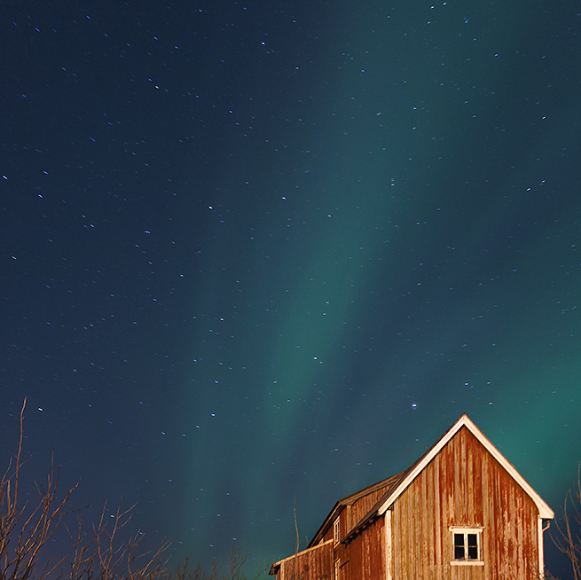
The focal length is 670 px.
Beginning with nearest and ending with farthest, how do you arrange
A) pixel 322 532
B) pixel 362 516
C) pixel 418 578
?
pixel 418 578
pixel 362 516
pixel 322 532

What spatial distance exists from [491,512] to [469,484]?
1.06 meters

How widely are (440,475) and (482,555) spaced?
8.75ft

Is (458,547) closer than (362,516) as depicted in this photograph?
Yes

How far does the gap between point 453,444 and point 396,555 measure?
3834mm

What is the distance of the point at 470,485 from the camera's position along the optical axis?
2079 centimetres

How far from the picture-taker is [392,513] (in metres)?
20.5

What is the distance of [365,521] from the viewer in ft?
71.7

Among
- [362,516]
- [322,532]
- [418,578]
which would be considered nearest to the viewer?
[418,578]

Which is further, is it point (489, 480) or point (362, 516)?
point (362, 516)

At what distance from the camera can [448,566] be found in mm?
20090

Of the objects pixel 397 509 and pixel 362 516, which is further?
pixel 362 516

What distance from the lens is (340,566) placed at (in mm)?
25634

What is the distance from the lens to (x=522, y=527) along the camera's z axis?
67.6 feet

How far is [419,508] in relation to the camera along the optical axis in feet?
67.4

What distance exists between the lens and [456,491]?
20745mm

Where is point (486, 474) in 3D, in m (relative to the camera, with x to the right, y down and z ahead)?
(6.22, 5.87, 20.90)

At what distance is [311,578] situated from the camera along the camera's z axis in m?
26.0

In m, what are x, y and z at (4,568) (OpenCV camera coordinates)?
(-3.08, 3.01, 7.33)

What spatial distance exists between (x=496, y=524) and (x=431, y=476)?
244 centimetres

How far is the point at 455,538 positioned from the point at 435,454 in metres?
2.58

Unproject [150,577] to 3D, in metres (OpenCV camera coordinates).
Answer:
(-2.14, 4.42, 10.31)

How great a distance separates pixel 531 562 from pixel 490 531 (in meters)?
1.59
